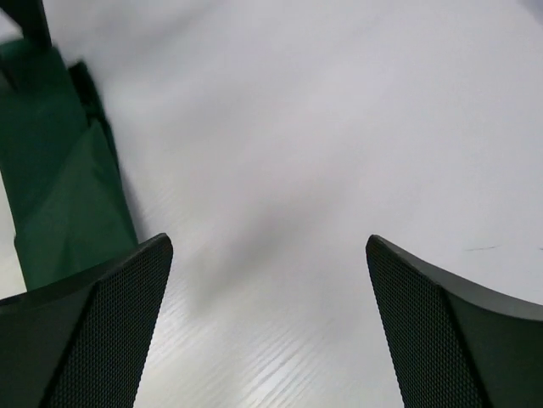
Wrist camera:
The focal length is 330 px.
Give me the range from the camera to the napkin @ (54, 179).
Approximately 10.1 in

If I'm looking through this camera, how far away is the spot at (489, 43)?
Approximately 14.3 in

For the spot at (43, 110) and the spot at (72, 360), which is farther from the camera?
The spot at (43, 110)

Can you tell me which is farther away, the spot at (141, 55) or the spot at (81, 320)?
The spot at (141, 55)

In this picture, how far from the camera is the spot at (527, 199)?
Approximately 12.9 in

